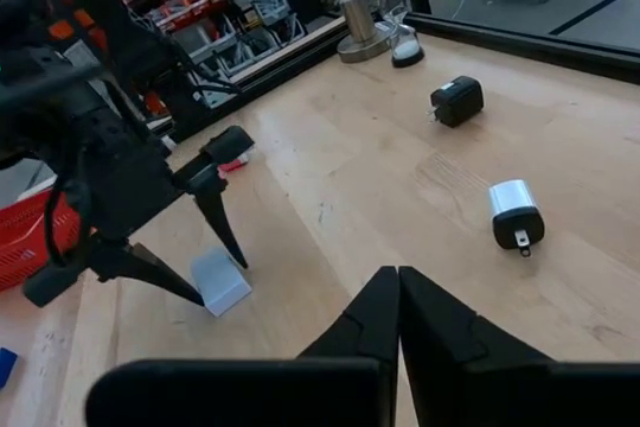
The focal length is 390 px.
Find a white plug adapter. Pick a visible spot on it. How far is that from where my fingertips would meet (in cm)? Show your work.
Where the fingertips would meet: at (396, 282), depth ≈ 10.9 cm
White plug adapter: at (517, 214), depth ≈ 23.2 cm
Ahead = object depth - fingertip depth = 23.2 - 10.9 = 12.3 cm
Right of the fingertips ≈ 8.5 cm
Down from the fingertips ≈ -2.0 cm
Total distance = √(ahead² + right² + down²) = √(12.3² + 8.5² + (-2.0)²) = 15.1 cm
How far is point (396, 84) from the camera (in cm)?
48.4
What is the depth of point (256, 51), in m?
2.072
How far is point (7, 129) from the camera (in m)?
0.202
